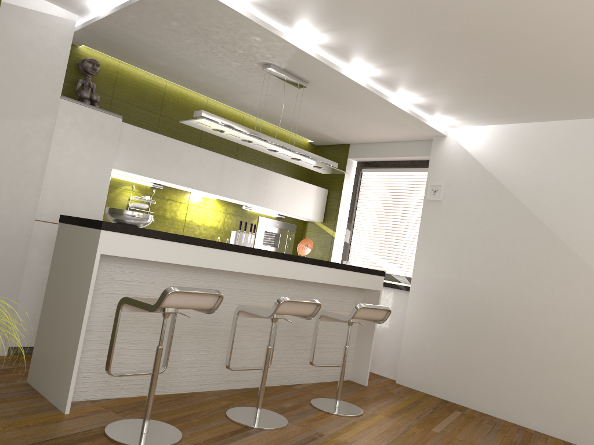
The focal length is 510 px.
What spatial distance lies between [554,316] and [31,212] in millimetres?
4418

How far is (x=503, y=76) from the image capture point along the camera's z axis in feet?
13.0

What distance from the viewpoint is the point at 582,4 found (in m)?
2.84

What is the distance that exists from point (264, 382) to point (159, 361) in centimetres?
85

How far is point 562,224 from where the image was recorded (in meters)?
4.53

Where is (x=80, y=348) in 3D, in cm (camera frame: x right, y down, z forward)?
(-126, 74, 300)

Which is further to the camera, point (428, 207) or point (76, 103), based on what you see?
point (428, 207)

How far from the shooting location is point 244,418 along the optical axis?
340 cm

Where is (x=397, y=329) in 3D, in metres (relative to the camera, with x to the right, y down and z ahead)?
(1.10, 1.18, 5.63)

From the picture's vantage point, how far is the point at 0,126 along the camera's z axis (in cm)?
383

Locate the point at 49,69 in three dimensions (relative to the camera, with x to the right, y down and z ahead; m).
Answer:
(-1.95, -1.20, 4.04)

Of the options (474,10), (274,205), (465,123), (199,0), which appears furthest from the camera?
(274,205)

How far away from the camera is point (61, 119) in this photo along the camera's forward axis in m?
4.13

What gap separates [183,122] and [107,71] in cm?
146

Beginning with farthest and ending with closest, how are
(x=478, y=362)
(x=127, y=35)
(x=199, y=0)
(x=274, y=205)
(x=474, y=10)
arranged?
(x=274, y=205), (x=478, y=362), (x=127, y=35), (x=199, y=0), (x=474, y=10)

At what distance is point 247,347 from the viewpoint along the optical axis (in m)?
4.18

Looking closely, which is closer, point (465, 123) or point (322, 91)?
point (322, 91)

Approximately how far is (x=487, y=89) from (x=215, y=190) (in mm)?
2795

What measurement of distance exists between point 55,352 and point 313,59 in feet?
9.10

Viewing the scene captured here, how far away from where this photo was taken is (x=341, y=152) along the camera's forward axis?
6633mm

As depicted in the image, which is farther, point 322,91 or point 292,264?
point 322,91

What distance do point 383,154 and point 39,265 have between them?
12.8ft

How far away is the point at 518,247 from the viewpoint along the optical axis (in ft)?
15.6
